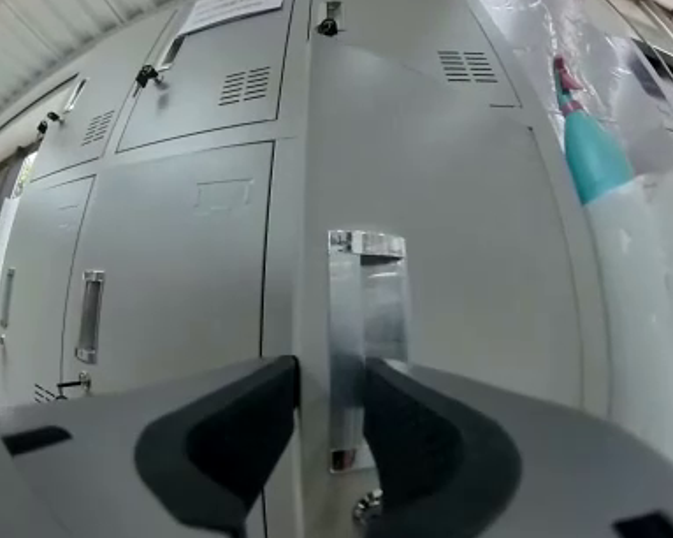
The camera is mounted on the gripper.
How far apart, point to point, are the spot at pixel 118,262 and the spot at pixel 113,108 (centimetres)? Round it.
about 31 cm
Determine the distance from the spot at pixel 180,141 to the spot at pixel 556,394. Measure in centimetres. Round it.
about 47 cm
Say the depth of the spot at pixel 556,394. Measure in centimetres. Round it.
about 18 cm
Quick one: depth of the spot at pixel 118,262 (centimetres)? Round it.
about 26 cm
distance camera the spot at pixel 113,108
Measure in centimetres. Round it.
about 32 cm
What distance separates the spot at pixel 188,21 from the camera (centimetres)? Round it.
about 35 cm
